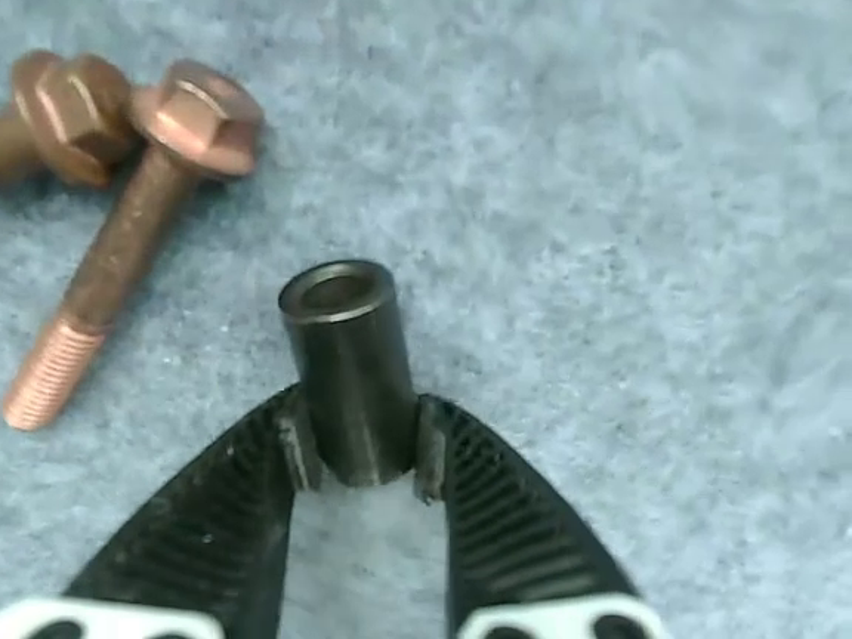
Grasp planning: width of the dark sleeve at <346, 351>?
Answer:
About 1.7 cm across.
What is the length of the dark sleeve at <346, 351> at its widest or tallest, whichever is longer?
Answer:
3.8 cm, roughly.
